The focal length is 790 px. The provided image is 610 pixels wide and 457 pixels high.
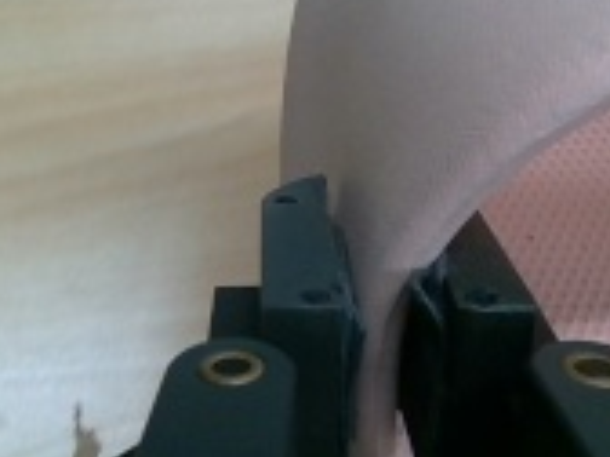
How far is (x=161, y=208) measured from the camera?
9.26 inches

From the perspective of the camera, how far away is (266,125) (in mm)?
254

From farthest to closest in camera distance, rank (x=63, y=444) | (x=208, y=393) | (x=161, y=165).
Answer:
(x=161, y=165) > (x=63, y=444) > (x=208, y=393)

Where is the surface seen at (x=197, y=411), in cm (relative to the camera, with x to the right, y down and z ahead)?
(-0.9, 1.6, 6.8)

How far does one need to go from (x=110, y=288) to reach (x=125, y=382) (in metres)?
0.027

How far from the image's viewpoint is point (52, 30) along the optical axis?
0.249 m

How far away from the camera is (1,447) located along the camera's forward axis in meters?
0.200

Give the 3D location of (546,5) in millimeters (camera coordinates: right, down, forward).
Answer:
(24, -22, 80)

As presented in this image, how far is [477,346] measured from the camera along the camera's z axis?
3.07 inches

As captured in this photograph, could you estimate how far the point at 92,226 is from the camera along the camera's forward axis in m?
0.228

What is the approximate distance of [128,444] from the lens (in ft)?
0.683

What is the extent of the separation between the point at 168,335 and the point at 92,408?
2.9cm

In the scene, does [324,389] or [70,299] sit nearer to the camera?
[324,389]

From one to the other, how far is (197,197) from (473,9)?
0.533ft

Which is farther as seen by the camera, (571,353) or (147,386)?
(147,386)

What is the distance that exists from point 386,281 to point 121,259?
15.2 centimetres

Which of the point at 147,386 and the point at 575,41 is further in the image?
the point at 147,386

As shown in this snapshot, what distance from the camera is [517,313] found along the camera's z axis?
7.8cm

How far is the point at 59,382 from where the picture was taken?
0.687 feet

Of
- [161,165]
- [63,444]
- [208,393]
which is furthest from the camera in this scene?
[161,165]

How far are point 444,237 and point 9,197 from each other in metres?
0.172

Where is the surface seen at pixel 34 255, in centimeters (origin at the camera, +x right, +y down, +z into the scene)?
(-7.7, 0.8, 22.0)
